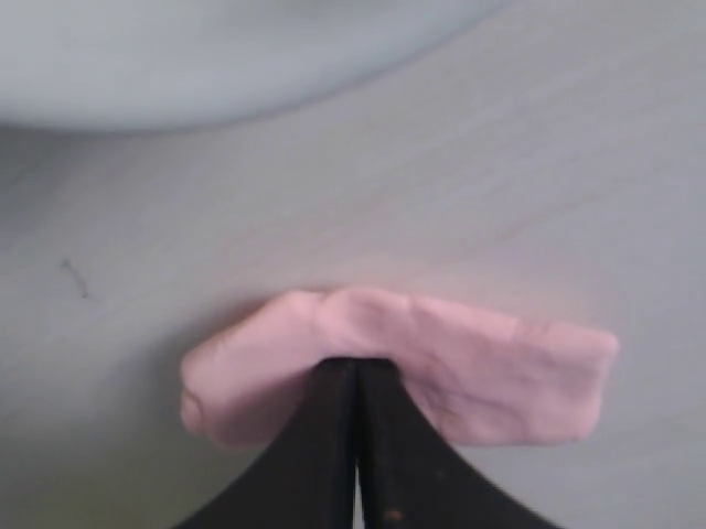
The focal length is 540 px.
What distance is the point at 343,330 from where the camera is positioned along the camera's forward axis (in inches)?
4.32

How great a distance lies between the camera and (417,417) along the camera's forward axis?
8.9 centimetres

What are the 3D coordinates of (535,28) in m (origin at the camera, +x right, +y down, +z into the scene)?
(0.032, -0.038, 0.095)

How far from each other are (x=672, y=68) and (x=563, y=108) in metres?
0.02

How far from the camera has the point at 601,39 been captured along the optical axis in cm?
9.5

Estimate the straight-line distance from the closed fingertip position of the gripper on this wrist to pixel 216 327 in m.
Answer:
0.04

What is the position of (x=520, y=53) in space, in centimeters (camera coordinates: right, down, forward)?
(3.0, -3.4, 9.7)

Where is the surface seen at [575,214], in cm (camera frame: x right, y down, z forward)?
(4.4, -0.6, 10.7)

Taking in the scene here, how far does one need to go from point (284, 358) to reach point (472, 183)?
0.05 meters

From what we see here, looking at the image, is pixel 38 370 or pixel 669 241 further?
pixel 38 370

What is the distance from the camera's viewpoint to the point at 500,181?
106 millimetres

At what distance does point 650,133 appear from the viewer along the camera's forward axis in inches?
3.96

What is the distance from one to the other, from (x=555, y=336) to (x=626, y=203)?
2.9 centimetres

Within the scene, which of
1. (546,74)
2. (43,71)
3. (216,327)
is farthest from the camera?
(216,327)

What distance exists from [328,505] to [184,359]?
0.06 metres

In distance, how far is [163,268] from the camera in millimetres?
118

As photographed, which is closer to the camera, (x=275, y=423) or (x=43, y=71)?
(x=43, y=71)

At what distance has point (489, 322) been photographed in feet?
0.35

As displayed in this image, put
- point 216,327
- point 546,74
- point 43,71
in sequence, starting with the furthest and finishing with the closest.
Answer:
point 216,327
point 546,74
point 43,71

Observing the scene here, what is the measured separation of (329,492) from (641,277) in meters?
0.08

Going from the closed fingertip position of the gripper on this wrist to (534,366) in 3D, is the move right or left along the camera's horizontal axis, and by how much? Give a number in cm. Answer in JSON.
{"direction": "right", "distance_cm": 3.5}

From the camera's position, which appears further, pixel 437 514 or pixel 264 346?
pixel 264 346

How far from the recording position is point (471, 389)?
112mm

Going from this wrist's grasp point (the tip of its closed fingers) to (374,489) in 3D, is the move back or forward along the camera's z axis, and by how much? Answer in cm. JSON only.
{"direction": "back", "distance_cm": 4.3}

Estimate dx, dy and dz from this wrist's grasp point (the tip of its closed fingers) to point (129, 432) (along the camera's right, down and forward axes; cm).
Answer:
(-5.6, 1.3, 1.6)

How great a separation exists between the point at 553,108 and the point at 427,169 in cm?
2.5

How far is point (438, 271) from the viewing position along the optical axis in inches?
4.47
